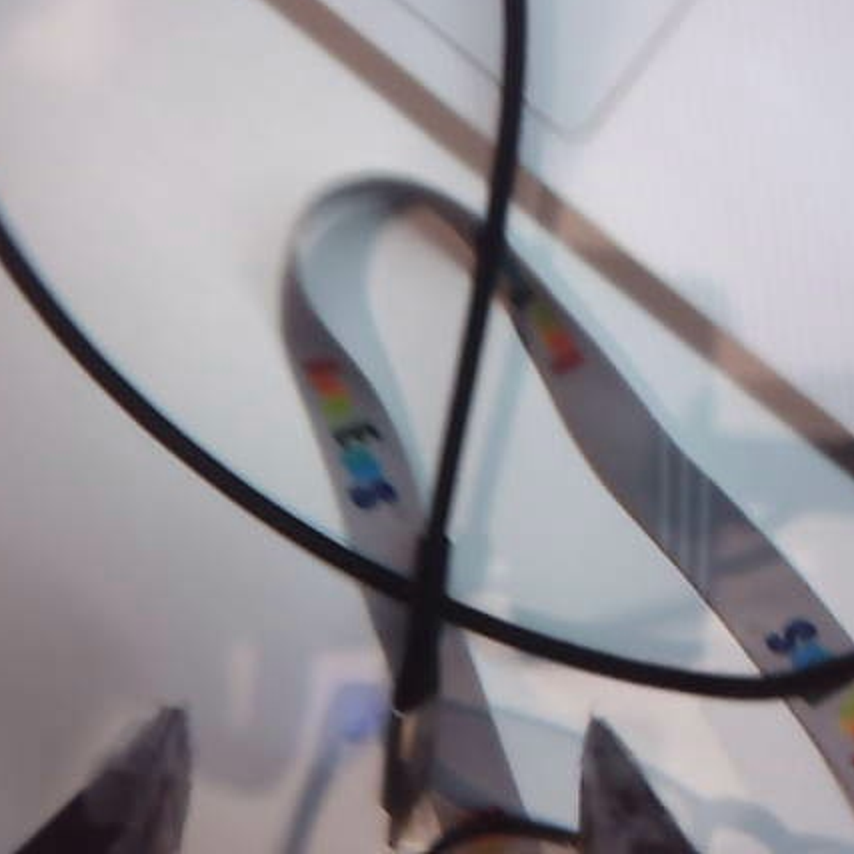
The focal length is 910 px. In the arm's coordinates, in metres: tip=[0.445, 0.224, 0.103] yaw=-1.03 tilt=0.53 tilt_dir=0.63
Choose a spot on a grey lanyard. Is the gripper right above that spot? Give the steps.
Grey lanyard: pixel (697, 555)
Where the gripper would land: (433, 594)
Error right in the image ~ 0.043 m
Error up in the image ~ 0.007 m
Image right, in the arm's axes = (cos(yaw), sin(yaw)) = (cos(-1.03), sin(-1.03)) = (0.515, -0.857)
Image up, in the arm's axes = (-sin(yaw), cos(yaw)) = (0.857, 0.515)
Move = error right * image right + error up * image up = 0.043 * (0.515, -0.857) + 0.007 * (0.857, 0.515) = (0.028, -0.033) m
Goal = tip + move = (0.445, 0.224) + (0.028, -0.033) = (0.473, 0.191) m
Distance to move = sqrt(0.028**2 + (-0.033)**2) = 0.043 m
Lined up (within 0.02 m)? 0.043 >= 0.02, so no
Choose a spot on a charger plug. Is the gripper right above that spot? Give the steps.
Charger plug: pixel (407, 663)
Where the gripper would land: (433, 594)
Error right in the image ~ -0.004 m
Error up in the image ~ -0.011 m
Image right, in the arm's axes = (cos(yaw), sin(yaw)) = (cos(-1.03), sin(-1.03)) = (0.515, -0.857)
Image up, in the arm's axes = (-sin(yaw), cos(yaw)) = (0.857, 0.515)
Move = error right * image right + error up * image up = -0.004 * (0.515, -0.857) + (-0.011) * (0.857, 0.515) = (-0.011, -0.002) m
Goal = tip + move = (0.445, 0.224) + (-0.011, -0.002) = (0.434, 0.222) m
Distance to move = sqrt((-0.011)**2 + (-0.002)**2) = 0.011 m
Lined up (within 0.02 m)? 0.011 < 0.02, so yes
